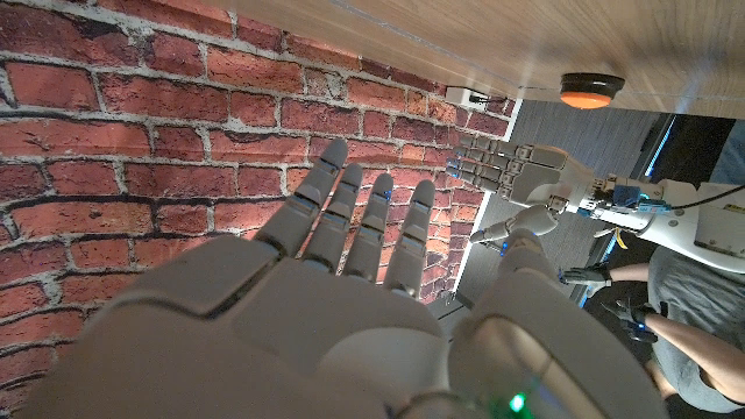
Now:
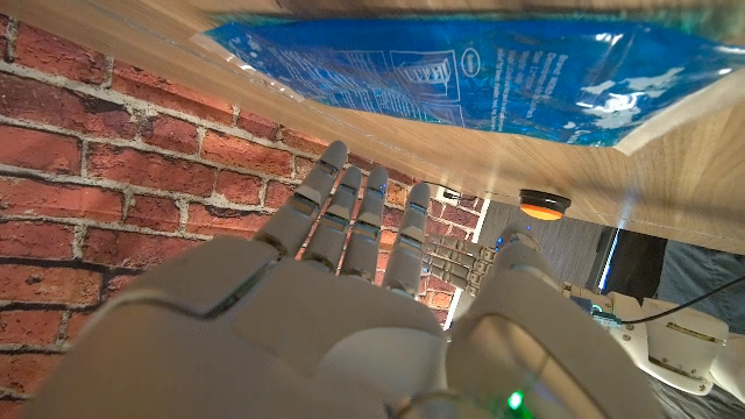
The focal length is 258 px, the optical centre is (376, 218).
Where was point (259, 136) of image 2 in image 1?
[263, 48]
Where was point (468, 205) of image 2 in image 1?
[497, 109]
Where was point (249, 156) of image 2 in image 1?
[257, 73]
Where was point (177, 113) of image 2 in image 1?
[173, 29]
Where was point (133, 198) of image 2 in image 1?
[155, 130]
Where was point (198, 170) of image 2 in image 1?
[209, 94]
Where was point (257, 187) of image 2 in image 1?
[271, 108]
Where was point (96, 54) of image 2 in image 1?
out of view
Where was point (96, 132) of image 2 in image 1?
[100, 60]
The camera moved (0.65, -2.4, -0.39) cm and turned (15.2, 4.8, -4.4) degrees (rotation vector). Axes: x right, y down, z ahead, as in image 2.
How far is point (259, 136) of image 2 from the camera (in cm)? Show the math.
Match in image 1: (263, 48)
Lens distortion: small, but non-square pixels can throw off triangulation
Depth ≈ 59.0 cm
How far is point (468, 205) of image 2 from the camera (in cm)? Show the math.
Match in image 1: (497, 109)
Lens distortion: small, but non-square pixels can throw off triangulation
Depth ≈ 118.5 cm
